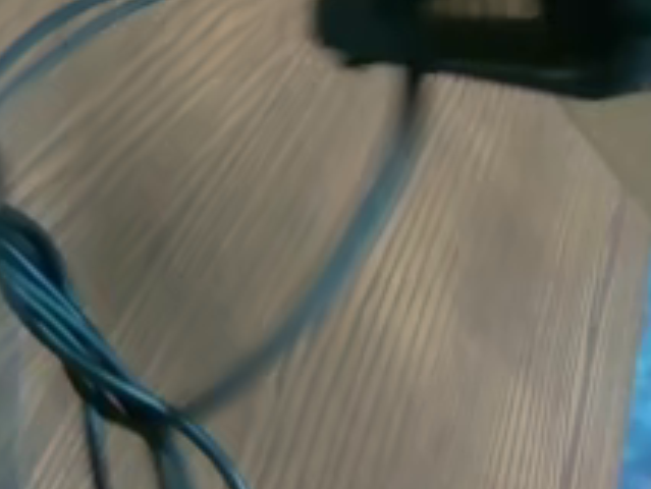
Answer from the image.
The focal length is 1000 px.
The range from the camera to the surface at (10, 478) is 37 centimeters.
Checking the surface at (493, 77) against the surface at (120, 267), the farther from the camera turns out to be the surface at (120, 267).
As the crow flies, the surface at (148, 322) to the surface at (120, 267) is 3 centimeters.
